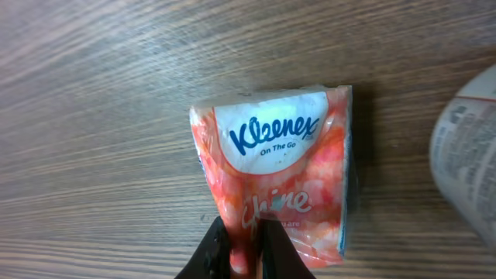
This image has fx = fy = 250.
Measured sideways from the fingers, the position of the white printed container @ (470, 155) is 6.0 centimeters right.
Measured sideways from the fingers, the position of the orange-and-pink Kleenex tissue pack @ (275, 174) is 1.0 centimeters right.
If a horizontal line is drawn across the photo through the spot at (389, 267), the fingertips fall above it.
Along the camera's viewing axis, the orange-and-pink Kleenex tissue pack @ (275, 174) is 8.4 centimeters out.
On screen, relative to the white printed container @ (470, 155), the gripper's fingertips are lower.
